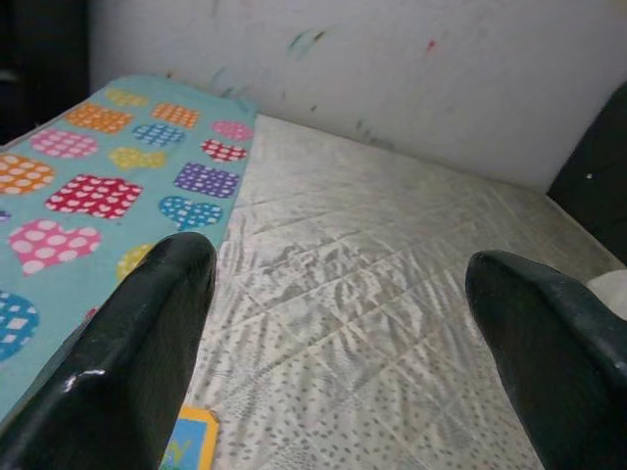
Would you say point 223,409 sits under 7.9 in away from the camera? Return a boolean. false
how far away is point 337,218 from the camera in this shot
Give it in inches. 38.0 in
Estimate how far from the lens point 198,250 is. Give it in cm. 9.0 cm
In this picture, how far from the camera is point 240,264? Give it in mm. 721 mm
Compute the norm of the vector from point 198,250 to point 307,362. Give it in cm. 52.7 cm
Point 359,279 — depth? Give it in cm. 78.6 cm
